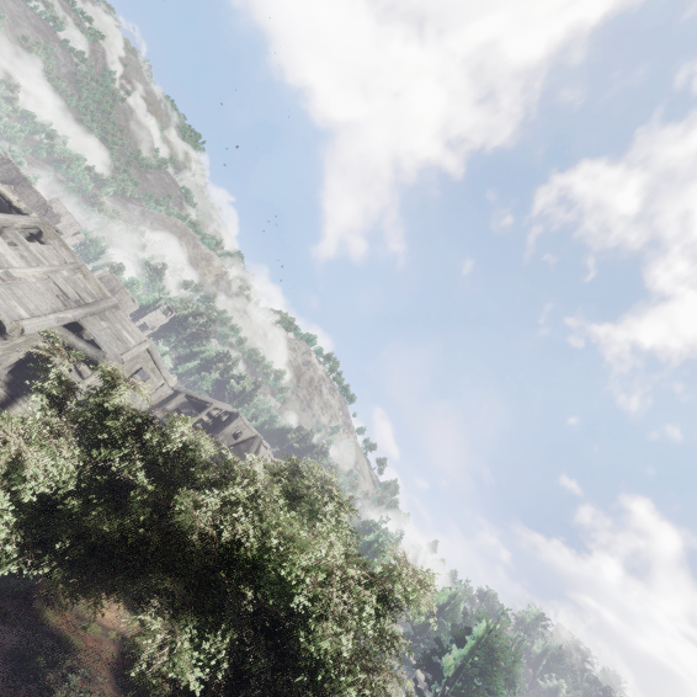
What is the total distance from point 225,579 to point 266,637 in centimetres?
172

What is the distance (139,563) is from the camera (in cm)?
858

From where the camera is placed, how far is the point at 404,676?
45057 millimetres

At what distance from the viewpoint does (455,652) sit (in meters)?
23.2

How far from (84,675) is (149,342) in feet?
43.0

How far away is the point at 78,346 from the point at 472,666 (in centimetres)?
2841

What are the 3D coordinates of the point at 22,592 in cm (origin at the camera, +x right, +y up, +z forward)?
(-1111, -837, 1354)

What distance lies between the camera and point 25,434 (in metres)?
7.54

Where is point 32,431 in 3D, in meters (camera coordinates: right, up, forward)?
(-6.41, -1.71, 8.11)

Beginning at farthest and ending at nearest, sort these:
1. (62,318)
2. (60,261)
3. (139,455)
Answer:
1. (60,261)
2. (62,318)
3. (139,455)

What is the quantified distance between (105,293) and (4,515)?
14.1 m

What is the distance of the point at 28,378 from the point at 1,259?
5.59 m

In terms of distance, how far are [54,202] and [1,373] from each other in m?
72.5

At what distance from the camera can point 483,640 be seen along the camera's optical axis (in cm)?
2479

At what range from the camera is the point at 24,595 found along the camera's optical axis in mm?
13468

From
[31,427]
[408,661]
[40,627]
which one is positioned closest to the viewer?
[31,427]

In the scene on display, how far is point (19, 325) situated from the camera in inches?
527

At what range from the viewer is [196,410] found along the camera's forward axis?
42.2m

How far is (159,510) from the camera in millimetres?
9665

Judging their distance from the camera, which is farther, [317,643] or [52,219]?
[52,219]

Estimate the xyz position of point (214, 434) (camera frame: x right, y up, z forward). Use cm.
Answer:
(-1265, -820, 3745)

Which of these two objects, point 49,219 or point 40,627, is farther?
point 49,219

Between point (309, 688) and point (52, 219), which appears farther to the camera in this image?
point (52, 219)
